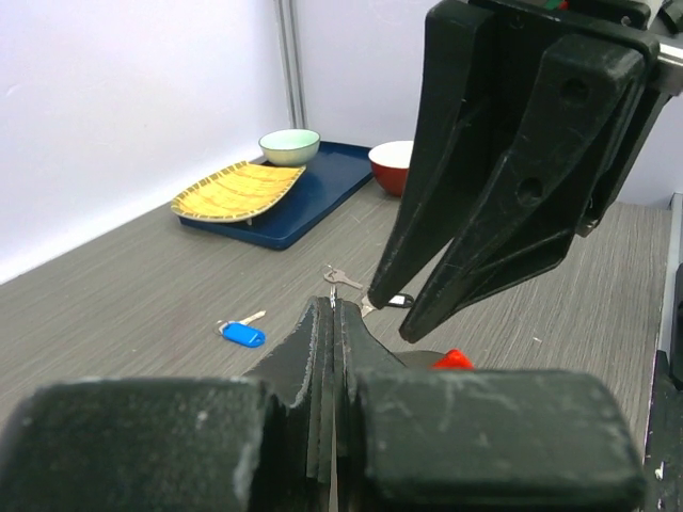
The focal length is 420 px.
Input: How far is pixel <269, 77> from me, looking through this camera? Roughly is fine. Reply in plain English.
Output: 34 inches or so.
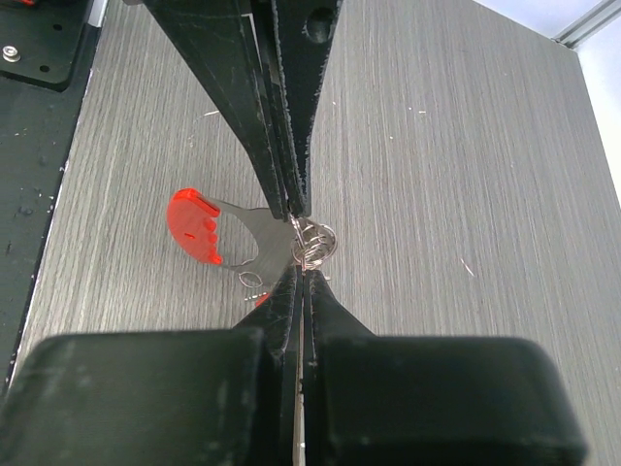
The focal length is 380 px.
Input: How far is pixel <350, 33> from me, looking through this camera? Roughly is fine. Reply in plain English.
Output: 17 inches or so.
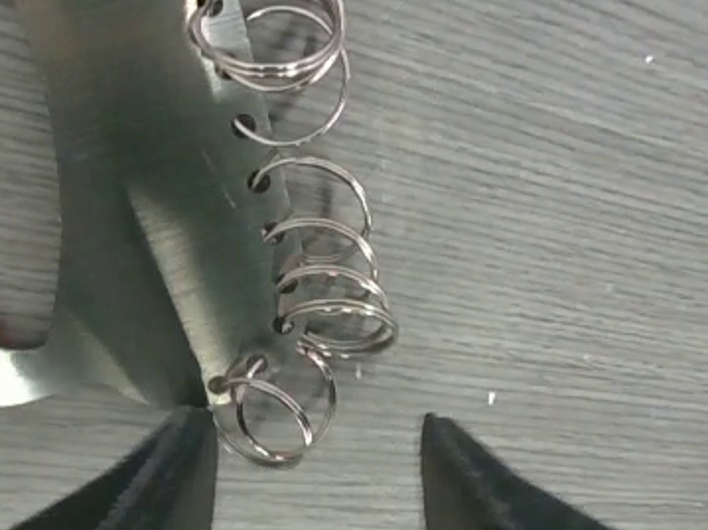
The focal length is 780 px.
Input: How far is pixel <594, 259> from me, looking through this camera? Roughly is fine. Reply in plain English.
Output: 7 inches or so.
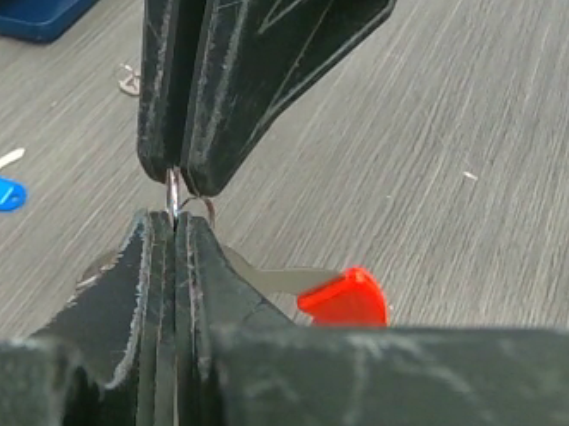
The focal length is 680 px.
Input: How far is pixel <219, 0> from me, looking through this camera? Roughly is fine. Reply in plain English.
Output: 5 inches or so.
